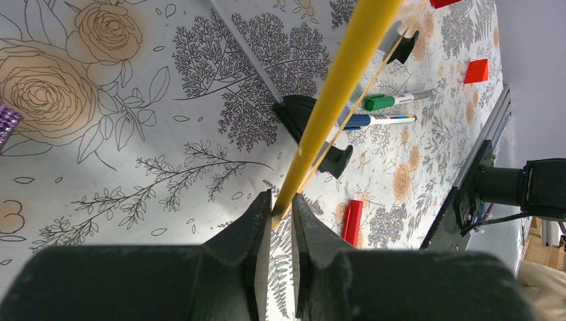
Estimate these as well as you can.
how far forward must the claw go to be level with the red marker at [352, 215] approximately 5.1 cm
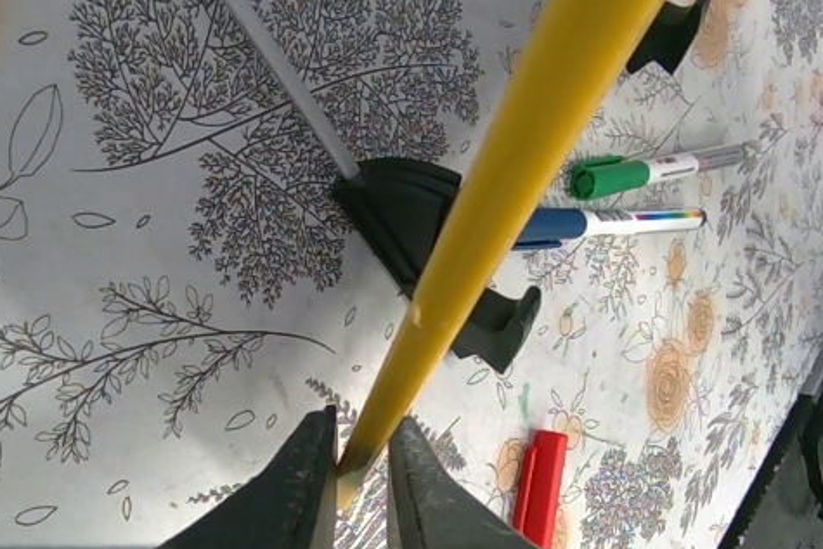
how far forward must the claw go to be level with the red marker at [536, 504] approximately 4.1 cm
